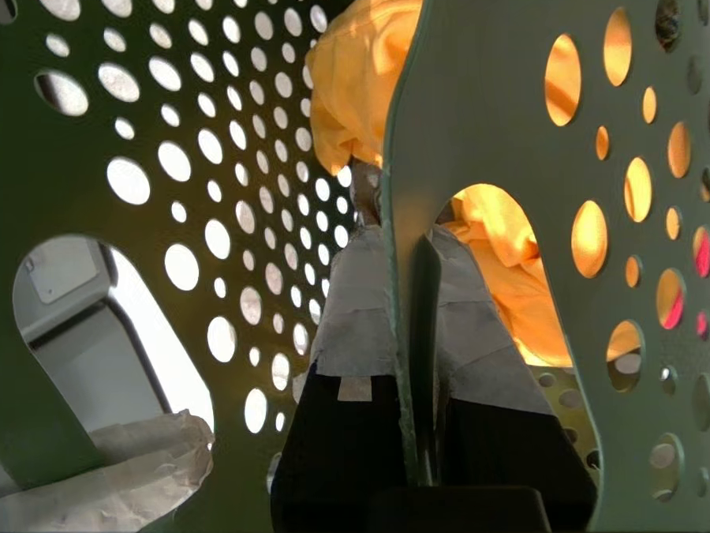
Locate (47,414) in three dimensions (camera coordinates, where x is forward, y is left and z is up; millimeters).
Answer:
(153, 92, -44)

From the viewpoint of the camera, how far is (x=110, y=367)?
1046 mm

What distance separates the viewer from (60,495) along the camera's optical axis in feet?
0.502

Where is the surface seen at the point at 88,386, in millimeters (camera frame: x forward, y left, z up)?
(1015, 529, -237)

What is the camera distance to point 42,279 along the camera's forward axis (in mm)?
904

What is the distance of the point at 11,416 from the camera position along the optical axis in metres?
0.147

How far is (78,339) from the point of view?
0.988 meters

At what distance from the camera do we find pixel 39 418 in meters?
0.152

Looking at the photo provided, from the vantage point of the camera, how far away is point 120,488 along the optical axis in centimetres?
16.1

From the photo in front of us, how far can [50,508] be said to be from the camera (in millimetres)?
150

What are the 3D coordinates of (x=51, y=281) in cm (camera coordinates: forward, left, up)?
(92.3, 55.0, -2.6)

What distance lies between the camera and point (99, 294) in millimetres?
1006
